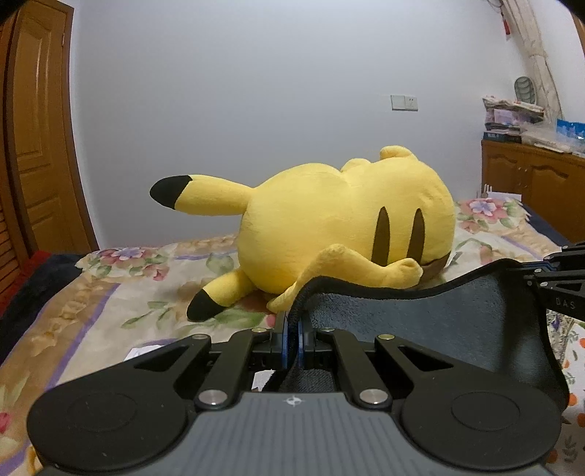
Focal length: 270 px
**Question:** Depth-wise, which is further back, point (x=267, y=113) or point (x=406, y=326)? Return JSON.
**Answer:** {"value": "point (x=267, y=113)"}

**Question:** Camera-to-point (x=418, y=86) range? (Unit: inches) Return JSON.
**Answer:** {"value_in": 48.2}

**Question:** How much farther away does point (x=89, y=287) sit than point (x=412, y=299)? (Unit: inches) Return JSON.
**Answer:** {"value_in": 11.2}

**Question:** How far from the camera would you say point (x=156, y=96) is? (Unit: inches) Return JSON.
**Answer:** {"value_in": 45.0}

**Question:** Point (x=406, y=326) and point (x=267, y=113): distance? (Unit: inches) Return JSON.
**Answer:** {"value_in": 52.6}

**Question:** What is the true 3D distance from point (x=195, y=161) to point (x=418, y=86)? (Unit: inches) Return JSON.
**Answer:** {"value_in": 52.0}

**Question:** I'm wondering how far point (x=89, y=287) is from point (x=156, y=96). (Unit: inches) Return JSON.
**Answer:** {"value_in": 45.9}

**Question:** Report the depth value at point (x=195, y=161). (Unit: inches) Return JSON.
**Answer:** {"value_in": 51.7}

